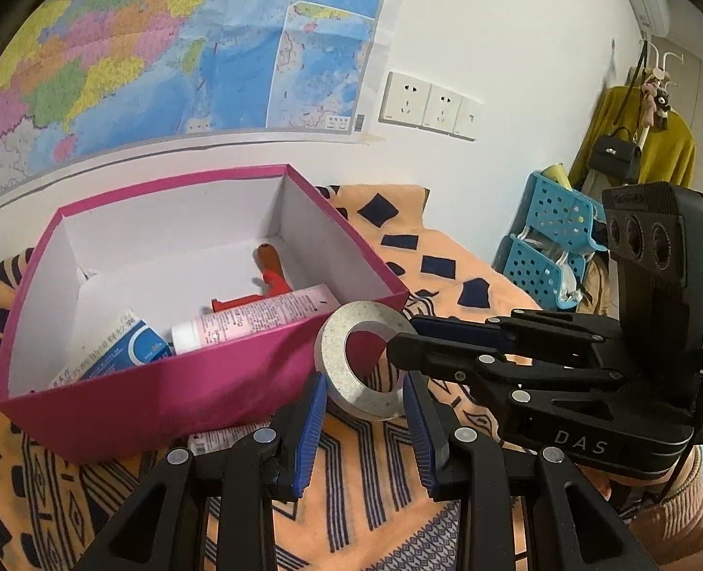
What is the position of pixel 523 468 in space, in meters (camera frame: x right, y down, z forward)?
(0.047, 0.050, 0.059)

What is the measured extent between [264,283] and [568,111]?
991 millimetres

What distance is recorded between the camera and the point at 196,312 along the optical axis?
271mm

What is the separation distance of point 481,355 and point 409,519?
14.6 cm

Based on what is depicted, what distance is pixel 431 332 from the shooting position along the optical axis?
0.15 m

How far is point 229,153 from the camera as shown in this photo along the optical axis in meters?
0.34

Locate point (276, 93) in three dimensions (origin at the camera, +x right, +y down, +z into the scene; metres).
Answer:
(-0.098, -0.247, 0.314)

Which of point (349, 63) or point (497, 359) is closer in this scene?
point (497, 359)

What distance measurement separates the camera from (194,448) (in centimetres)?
15.6

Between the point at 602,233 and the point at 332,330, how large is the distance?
90.0 centimetres

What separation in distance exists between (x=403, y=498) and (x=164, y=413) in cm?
17.4

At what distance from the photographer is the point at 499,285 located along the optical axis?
0.41m

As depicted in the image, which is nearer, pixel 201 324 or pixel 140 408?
pixel 140 408

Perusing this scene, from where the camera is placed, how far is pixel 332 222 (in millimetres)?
266

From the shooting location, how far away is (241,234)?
1.188ft

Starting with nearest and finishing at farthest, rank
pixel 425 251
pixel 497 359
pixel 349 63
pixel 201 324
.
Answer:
1. pixel 497 359
2. pixel 201 324
3. pixel 349 63
4. pixel 425 251

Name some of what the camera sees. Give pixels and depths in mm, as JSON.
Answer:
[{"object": "tube", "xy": [253, 318], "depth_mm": 221}]

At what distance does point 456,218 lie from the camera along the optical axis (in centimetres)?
65.9
